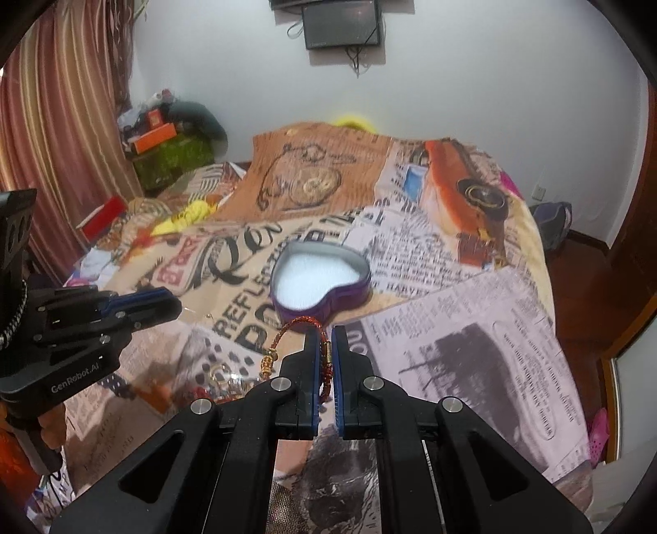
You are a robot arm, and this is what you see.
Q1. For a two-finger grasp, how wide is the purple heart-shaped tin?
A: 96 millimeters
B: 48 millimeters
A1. A

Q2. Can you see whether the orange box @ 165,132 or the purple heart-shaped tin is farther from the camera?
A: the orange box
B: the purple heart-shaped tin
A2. A

